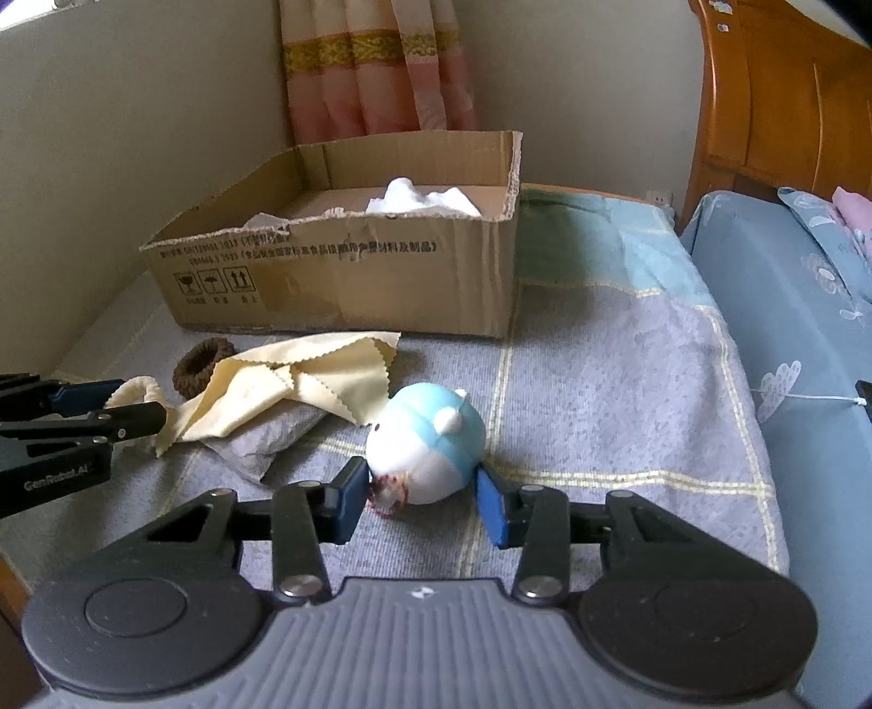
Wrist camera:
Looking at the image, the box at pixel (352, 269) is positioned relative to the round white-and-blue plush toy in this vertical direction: up.
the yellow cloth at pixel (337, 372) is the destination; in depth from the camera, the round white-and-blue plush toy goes farther
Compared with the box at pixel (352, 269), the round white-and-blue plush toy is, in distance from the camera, closer.
